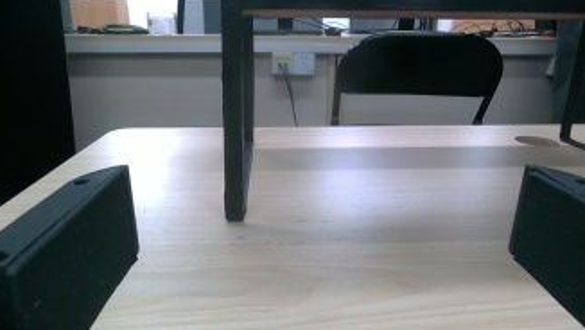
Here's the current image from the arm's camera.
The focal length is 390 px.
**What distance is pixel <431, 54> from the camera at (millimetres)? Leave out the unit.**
927

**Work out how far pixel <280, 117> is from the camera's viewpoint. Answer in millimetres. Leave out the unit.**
1532

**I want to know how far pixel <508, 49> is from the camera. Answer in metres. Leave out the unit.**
1.486

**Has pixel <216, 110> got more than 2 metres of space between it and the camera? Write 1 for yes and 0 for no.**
0

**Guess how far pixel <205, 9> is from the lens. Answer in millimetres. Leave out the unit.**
2223

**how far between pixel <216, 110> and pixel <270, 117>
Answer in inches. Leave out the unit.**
8.2

